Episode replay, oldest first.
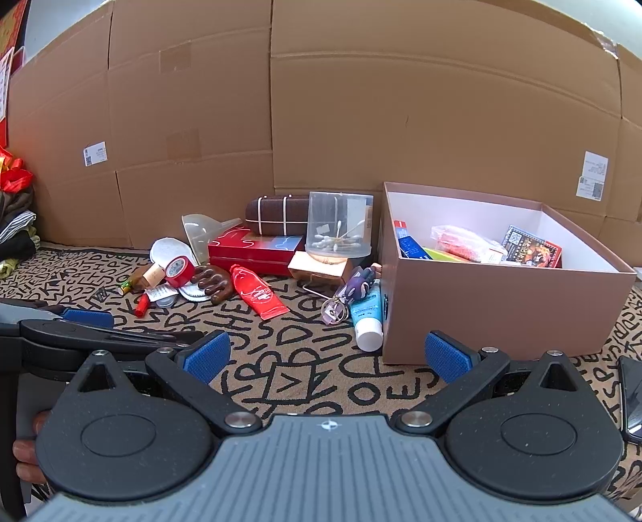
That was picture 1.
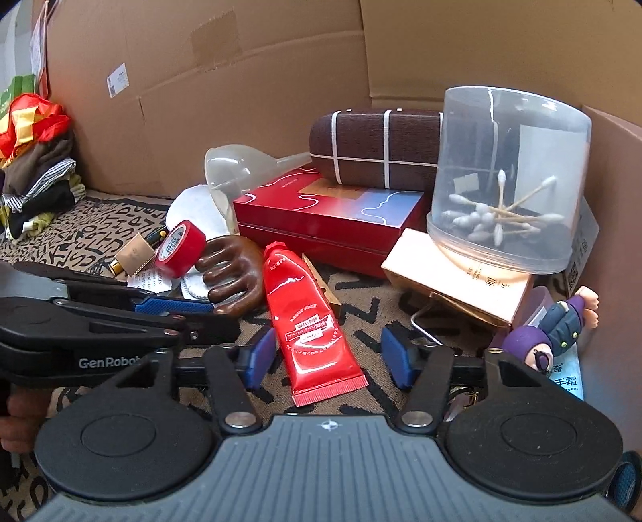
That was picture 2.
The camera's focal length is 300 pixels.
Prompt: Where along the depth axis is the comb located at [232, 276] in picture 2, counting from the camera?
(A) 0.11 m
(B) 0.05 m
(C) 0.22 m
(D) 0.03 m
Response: (C)

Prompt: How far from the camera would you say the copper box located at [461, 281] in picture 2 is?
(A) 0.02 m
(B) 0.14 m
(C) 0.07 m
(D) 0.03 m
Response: (B)

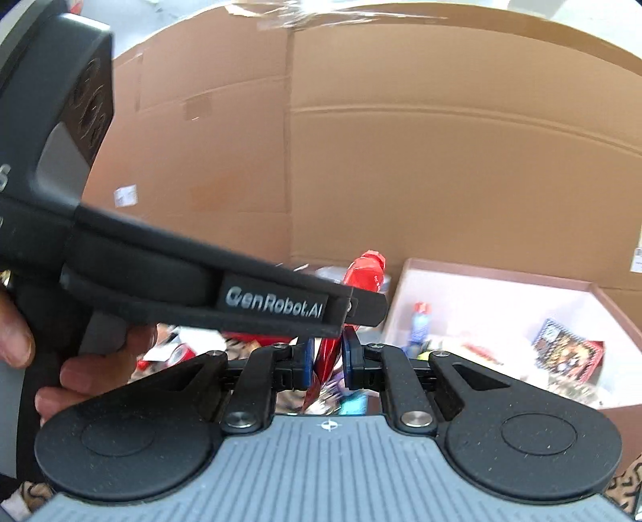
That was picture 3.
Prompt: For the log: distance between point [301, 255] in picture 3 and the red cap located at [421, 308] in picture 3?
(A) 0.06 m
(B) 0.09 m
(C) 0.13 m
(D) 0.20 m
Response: (D)

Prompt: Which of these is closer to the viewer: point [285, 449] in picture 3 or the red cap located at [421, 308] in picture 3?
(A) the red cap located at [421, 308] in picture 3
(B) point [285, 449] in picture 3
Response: (B)

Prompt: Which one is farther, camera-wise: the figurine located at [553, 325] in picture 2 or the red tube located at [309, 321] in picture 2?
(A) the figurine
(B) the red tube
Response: (B)

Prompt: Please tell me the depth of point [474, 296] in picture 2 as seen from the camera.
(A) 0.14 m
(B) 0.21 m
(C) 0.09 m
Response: (A)

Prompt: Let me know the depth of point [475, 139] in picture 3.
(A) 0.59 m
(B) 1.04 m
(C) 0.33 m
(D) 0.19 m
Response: (C)

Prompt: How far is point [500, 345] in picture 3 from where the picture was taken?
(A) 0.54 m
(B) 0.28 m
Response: (B)

